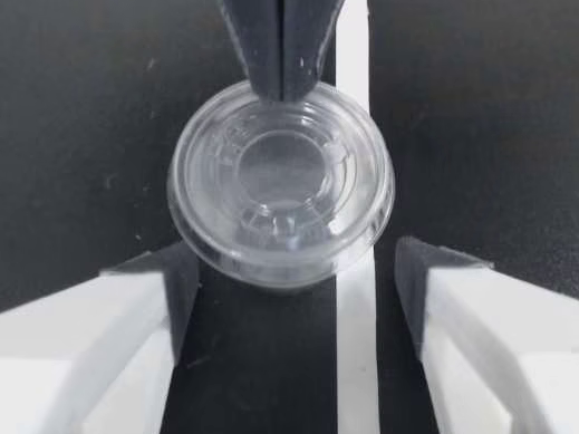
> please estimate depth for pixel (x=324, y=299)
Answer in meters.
0.158 m
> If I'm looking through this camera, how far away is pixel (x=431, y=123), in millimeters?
176 mm
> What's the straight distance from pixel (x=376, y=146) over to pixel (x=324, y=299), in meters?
0.038 m
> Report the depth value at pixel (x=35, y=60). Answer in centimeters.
19.0 cm
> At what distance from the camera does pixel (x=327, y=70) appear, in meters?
0.184 m
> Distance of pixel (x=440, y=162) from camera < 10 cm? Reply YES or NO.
NO
